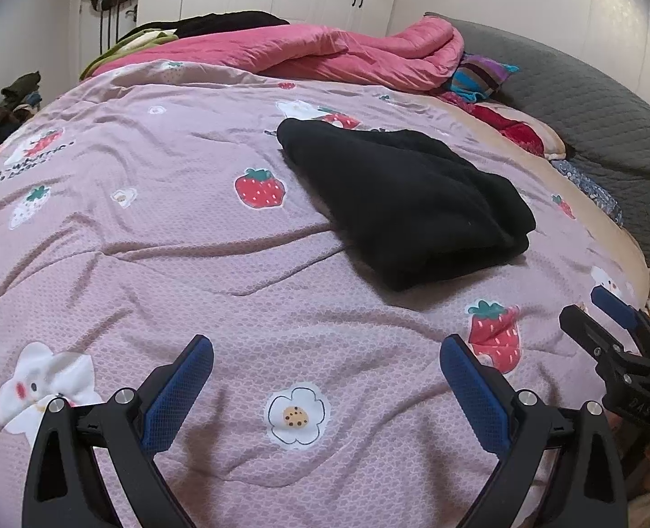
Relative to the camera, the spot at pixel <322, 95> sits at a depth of 558 millimeters.
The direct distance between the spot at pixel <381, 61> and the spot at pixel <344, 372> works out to 1194 millimeters.
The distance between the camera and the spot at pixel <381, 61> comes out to 908 millimeters.
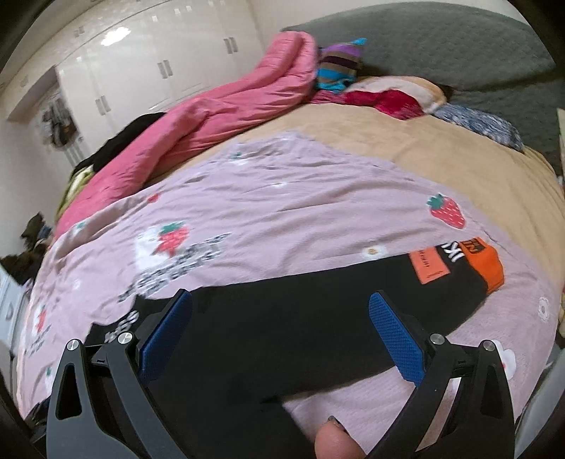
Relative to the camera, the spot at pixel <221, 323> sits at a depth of 234 millimeters.
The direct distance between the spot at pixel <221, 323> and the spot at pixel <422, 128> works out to 727 millimeters.
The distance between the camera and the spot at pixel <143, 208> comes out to 536 millimeters.
